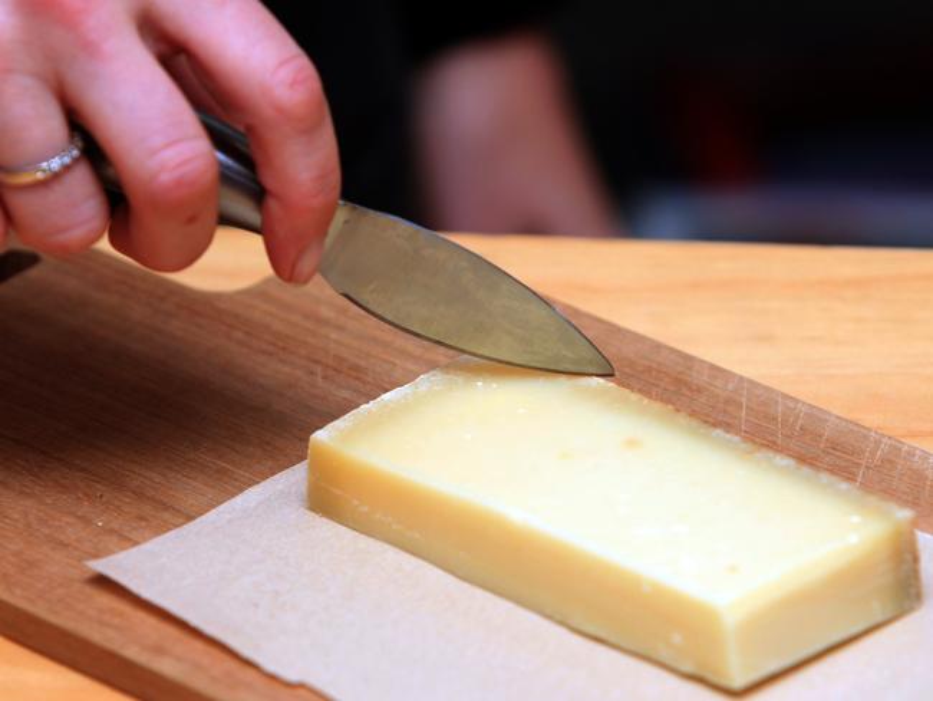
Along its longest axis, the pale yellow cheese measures 12.8 cm.
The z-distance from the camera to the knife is 61.2 cm.
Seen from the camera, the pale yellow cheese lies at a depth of 55.4 cm.
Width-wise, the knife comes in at 2.3 cm.
